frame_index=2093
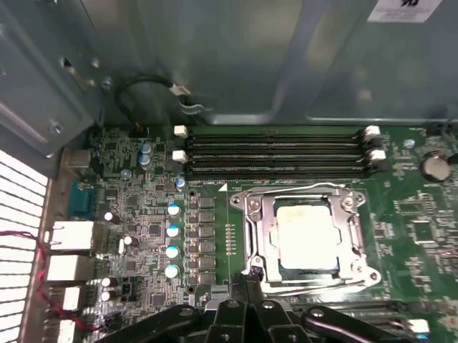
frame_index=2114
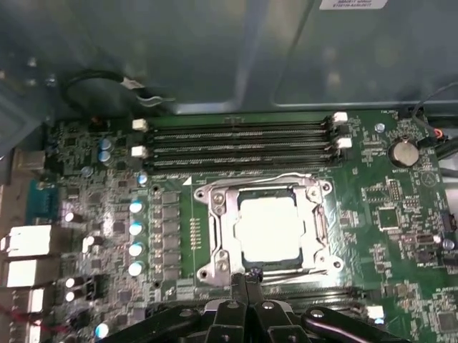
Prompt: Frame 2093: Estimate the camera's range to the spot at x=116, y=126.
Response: 22.8 cm.

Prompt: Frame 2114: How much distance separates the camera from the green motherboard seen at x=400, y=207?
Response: 21.6 cm.

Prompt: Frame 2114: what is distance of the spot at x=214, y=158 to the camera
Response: 21.6 cm.

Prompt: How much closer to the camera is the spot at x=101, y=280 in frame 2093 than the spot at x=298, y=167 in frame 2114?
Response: 2.9 cm.

